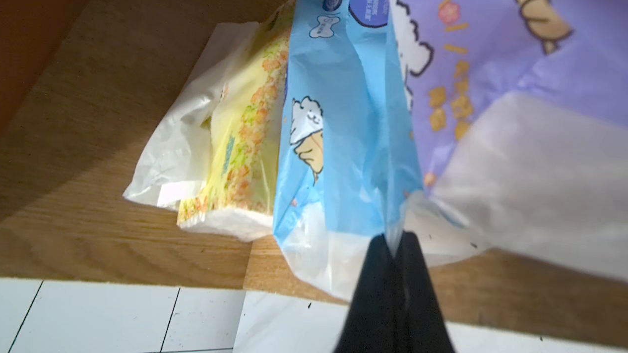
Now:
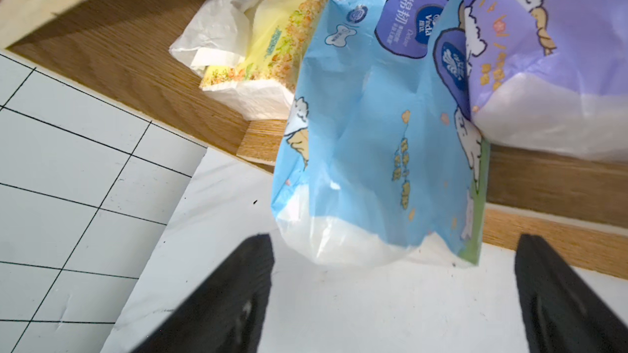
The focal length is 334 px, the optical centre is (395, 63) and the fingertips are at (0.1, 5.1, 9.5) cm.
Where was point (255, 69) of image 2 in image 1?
[214, 195]
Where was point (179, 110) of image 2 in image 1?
[158, 261]
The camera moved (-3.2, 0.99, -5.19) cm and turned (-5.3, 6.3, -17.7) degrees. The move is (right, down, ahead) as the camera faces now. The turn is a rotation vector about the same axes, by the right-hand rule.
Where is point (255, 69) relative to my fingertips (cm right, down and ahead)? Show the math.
Same point in image 1: (214, 195)
Lens distortion: small
Corrected for the turn = (214, 195) rotated by (5.3, -6.3, 17.7) degrees = (140, 100)
Shift in x = 140 - 255 = -115 px
Pixels from centre = 140 - 395 = -255 px
Depth = (focal length × move right - pixels from centre × move ahead) / shift = (334 × (-3.2) - (-255) × (-5.19)) / (-115) = (-1068.8 - 1323.45) / (-115) = -2392.25 / (-115) = 20.8 cm
Right of the camera = (x - centre x) × depth / focal length = (255 - 395) × 20.8 / 334 = -8.7 cm
Down from the camera = (y - centre y) × depth / focal length = (69 - 63) × 20.8 / 334 = 0.4 cm
From the fingertips = (right, down, depth) - fingertips = (-8.7, 0.4, 20.8) - (0.1, 5.1, 9.5) = (-8.8, -4.7, 11.3) cm
Would the fingertips close on that exact spot? no
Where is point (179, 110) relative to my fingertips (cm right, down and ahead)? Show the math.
Same point in image 1: (158, 261)
Lens distortion: small
Corrected for the turn = (158, 261) rotated by (5.3, -6.3, 17.7) degrees = (61, 149)
Shift in x = 61 - 179 = -118 px
Pixels from centre = 61 - 395 = -334 px
Depth = (focal length × move right - pixels from centre × move ahead) / shift = (334 × (-3.2) - (-334) × (-5.19)) / (-118) = (-1068.8 - 1733.46) / (-118) = -2802.26 / (-118) = 23.7 cm
Right of the camera ≈ -15.3 cm
Down from the camera ≈ 3.1 cm
From the fingertips = (right, down, depth) - fingertips = (-15.3, 3.1, 23.7) - (0.1, 5.1, 9.5) = (-15.4, -2.0, 14.2) cm
Would the fingertips close on that exact spot? no
